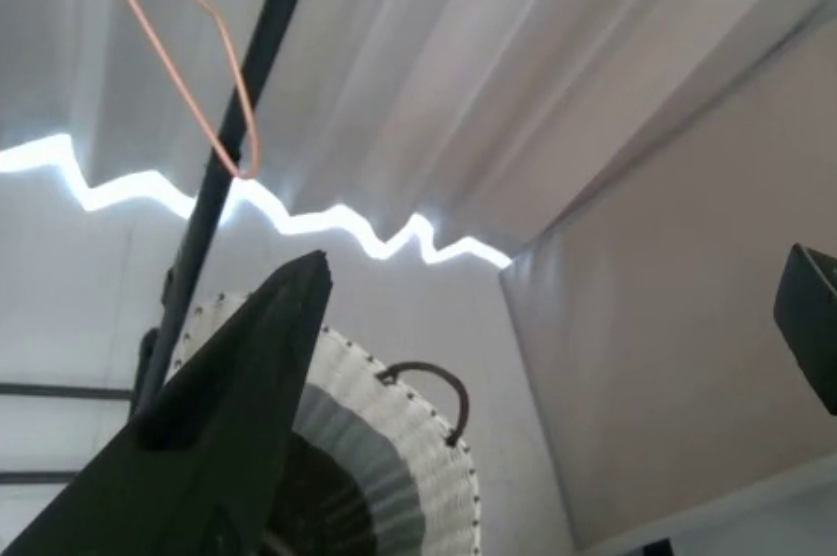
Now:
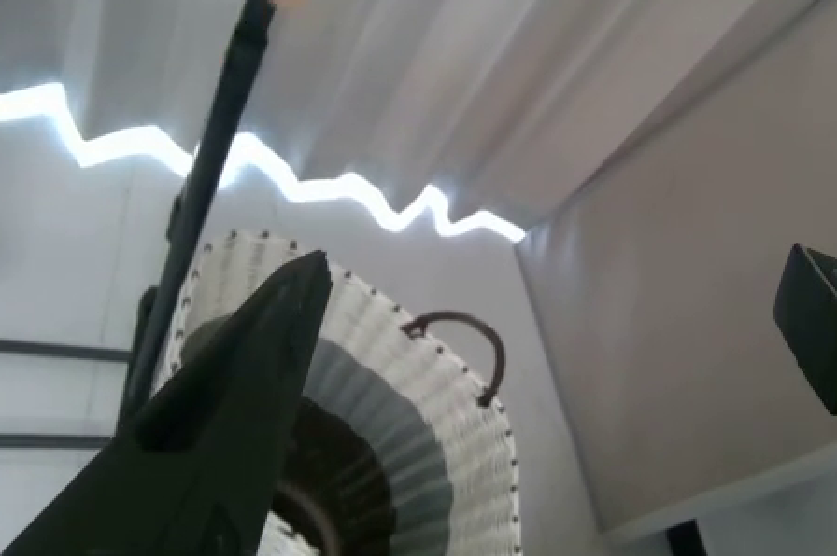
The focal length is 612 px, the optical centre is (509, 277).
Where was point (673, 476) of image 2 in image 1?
[644, 498]
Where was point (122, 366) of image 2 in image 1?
[125, 404]
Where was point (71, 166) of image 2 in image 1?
[77, 212]
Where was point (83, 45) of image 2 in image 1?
[86, 102]
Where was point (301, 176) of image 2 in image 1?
[293, 210]
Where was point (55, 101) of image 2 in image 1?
[62, 151]
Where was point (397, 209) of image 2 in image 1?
[384, 238]
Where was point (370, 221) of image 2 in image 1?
[359, 250]
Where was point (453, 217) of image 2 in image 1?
[438, 244]
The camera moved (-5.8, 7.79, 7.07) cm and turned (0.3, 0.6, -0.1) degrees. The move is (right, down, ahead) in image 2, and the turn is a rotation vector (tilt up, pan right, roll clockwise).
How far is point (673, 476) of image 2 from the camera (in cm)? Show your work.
In image 1: (644, 498)
Lens distortion: small
Corrected for the turn = (644, 498) rotated by (-0.3, -0.6, 0.1) degrees = (637, 501)
Shift in x = 637 - 673 = -36 px
Pixels from centre = 637 - 509 = 128 px
Depth = (focal length * move right - pixels from centre * move ahead) / shift = (612 * (-5.8) - 128 * 7.07) / (-36) = (-3549.6 - 904.96) / (-36) = -4454.56 / (-36) = 123.7 cm
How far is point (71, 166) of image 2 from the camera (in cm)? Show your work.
In image 1: (77, 212)
Lens distortion: small
Corrected for the turn = (77, 212) rotated by (-0.3, -0.6, 0.1) degrees = (68, 214)
Shift in y = 214 - 166 = 48 px
Pixels from centre = 214 - 277 = -63 px
Depth = (focal length * move down - pixels from centre * move ahead) / shift = (612 * 7.79 - (-63) * 7.07) / 48 = (4767.48 - (-445.41)) / 48 = 5212.89 / 48 = 108.6 cm
